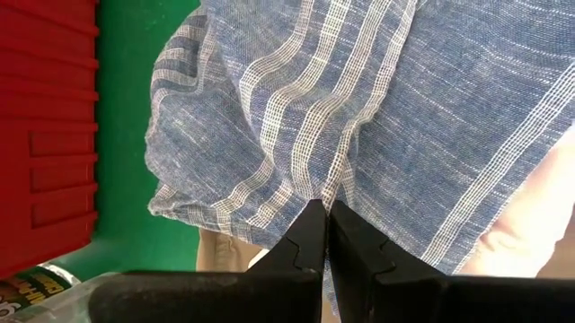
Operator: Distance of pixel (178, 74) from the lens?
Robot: Roughly 16.9 centimetres.
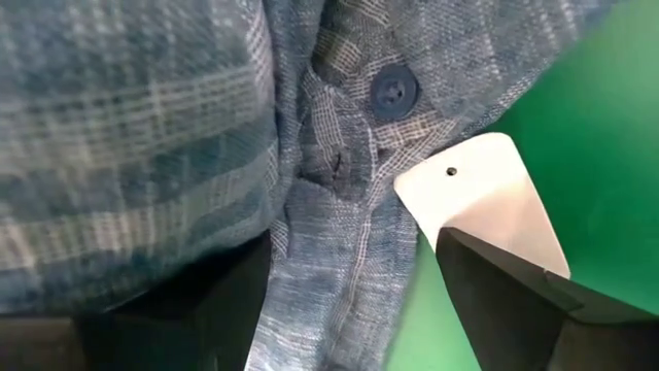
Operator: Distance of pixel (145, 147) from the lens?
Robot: Roughly 5.4 centimetres.
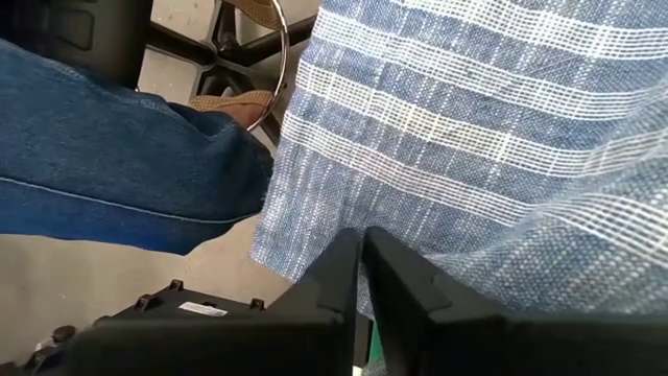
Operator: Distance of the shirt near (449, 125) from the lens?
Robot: Roughly 10.2 centimetres.
